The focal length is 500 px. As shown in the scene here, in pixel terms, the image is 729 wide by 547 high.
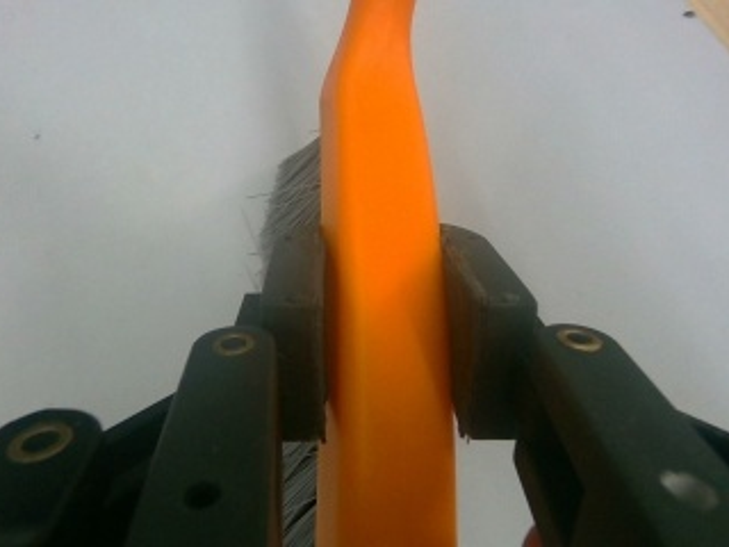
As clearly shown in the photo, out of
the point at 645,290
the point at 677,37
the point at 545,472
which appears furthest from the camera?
the point at 677,37

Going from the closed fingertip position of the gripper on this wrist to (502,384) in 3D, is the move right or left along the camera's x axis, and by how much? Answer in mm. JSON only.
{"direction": "right", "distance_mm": 18}

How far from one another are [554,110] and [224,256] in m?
0.144

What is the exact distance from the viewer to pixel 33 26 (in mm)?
185

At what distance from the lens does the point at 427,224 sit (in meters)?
0.095

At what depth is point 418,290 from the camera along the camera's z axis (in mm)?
91

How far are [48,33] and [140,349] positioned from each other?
134 millimetres

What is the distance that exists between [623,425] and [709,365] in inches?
5.63

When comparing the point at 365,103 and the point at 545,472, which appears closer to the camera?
the point at 545,472

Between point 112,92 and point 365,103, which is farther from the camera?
point 112,92

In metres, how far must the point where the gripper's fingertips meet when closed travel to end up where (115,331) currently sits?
0.087

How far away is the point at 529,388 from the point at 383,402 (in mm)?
23

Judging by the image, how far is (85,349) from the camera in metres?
0.143

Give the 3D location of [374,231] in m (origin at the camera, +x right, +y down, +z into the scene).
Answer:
(0.002, -0.008, 0.092)

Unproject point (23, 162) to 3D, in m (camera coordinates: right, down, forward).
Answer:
(-0.116, -0.038, 0.163)

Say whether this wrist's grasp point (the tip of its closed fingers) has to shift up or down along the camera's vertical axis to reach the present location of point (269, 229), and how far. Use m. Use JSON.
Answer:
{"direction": "up", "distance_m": 0.021}

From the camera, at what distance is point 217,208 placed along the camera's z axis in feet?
0.546

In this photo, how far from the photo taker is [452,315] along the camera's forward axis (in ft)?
0.288

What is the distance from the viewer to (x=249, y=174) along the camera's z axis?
0.173 metres

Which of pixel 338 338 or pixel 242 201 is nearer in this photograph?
pixel 338 338

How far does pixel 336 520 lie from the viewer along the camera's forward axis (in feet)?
0.263

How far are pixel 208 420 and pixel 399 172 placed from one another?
0.059m

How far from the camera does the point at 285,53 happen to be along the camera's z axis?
0.196 m

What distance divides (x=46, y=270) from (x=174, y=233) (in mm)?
40

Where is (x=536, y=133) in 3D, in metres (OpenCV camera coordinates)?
(0.067, -0.055, 0.198)

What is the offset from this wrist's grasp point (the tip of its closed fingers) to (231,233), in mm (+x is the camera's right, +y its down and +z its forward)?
(-48, -20, 51)

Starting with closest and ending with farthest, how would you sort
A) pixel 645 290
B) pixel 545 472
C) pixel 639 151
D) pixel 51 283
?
pixel 545 472 < pixel 51 283 < pixel 645 290 < pixel 639 151
